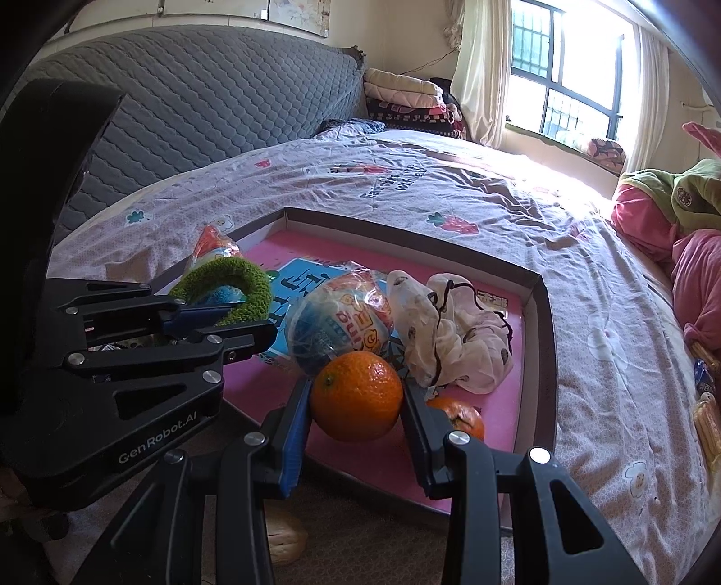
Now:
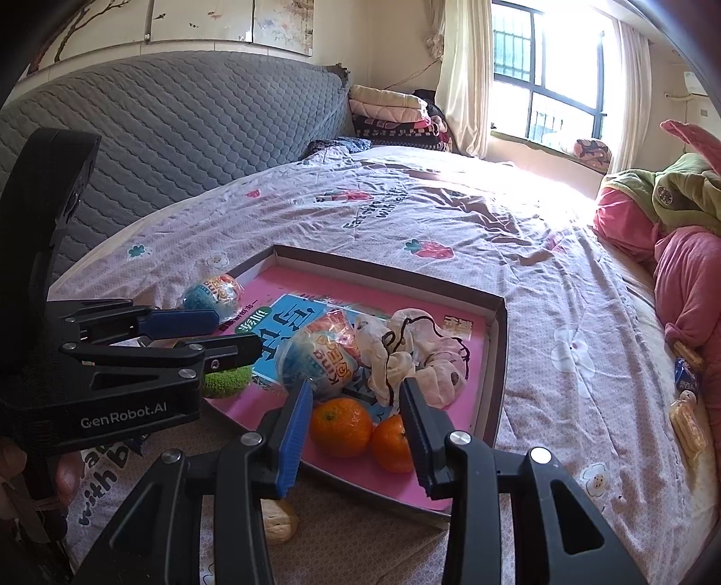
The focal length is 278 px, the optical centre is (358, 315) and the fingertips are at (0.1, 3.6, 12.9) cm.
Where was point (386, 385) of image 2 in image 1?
[434, 357]
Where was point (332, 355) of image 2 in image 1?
[359, 319]
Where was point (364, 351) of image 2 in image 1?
[403, 314]
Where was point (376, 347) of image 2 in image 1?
[421, 307]
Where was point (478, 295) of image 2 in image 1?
[514, 270]
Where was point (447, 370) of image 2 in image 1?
[497, 346]
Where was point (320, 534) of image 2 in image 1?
[336, 554]
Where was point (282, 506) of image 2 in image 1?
[287, 520]
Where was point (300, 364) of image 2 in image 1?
[318, 329]
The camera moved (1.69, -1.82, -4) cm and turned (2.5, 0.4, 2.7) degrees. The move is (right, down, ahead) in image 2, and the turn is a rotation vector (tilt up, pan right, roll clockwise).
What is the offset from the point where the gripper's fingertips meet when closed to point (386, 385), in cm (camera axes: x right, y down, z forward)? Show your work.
Same point in image 1: (434, 357)
Lens distortion: small
With the camera's turn undone = (434, 357) rotated by (-2.5, -0.4, -2.7) degrees = (435, 366)
Disparity in x = 435 - 386 = 49 px
Pixels from centre = 435 - 358 = 77 px
Depth = (focal length · move right - pixels from centre · move ahead) / disparity = (278 · 1.69 - 77 · (-4)) / 49 = (469.82 - (-308)) / 49 = 777.82 / 49 = 15.9 cm
Right of the camera ≈ 1.7 cm
Down from the camera ≈ 4.2 cm
Offset = (right, down, depth) - fingertips = (1.7, 4.2, 15.9) - (0.1, 3.6, 12.9) = (1.6, 0.6, 3.0) cm
Between the fingers? no
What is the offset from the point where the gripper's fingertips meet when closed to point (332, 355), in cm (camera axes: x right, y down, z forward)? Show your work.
Same point in image 1: (359, 319)
Lens distortion: small
With the camera's turn undone = (359, 319) rotated by (-2.5, -0.4, -2.7) degrees = (358, 331)
Disparity in x = 358 - 332 = 26 px
Pixels from centre = 358 - 358 = 0 px
Depth = (focal length · move right - pixels from centre · move ahead) / disparity = (278 · 1.69 - 0 · (-4)) / 26 = (469.82 - 0) / 26 = 469.82 / 26 = 18.1 cm
Right of the camera = (x - centre x) · depth / focal length = (332 - 358) · 18.1 / 278 = -1.7 cm
Down from the camera = (y - centre y) · depth / focal length = (355 - 315) · 18.1 / 278 = 2.6 cm
Offset = (right, down, depth) - fingertips = (-1.7, 2.6, 18.1) - (0.1, 3.6, 12.9) = (-1.8, -1.0, 5.2) cm
Between the fingers? no
